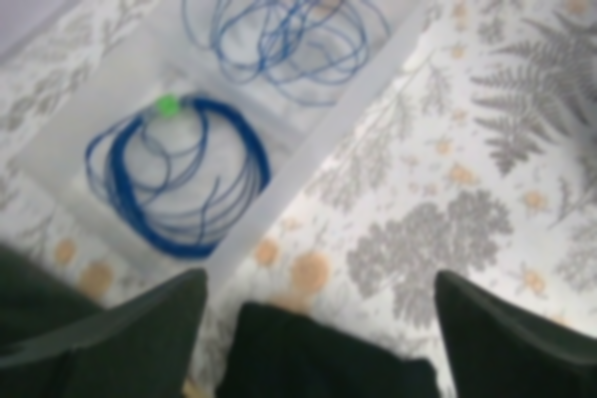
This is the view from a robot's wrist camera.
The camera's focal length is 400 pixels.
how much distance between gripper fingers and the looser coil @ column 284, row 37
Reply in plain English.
My estimate: 11.2 inches.
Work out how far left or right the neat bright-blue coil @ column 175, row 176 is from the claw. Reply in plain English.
4.9 inches to the left to line up with the neat bright-blue coil @ column 175, row 176.
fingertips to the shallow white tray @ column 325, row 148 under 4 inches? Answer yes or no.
no
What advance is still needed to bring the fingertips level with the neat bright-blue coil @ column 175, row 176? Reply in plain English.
About 6.4 inches along the axis.
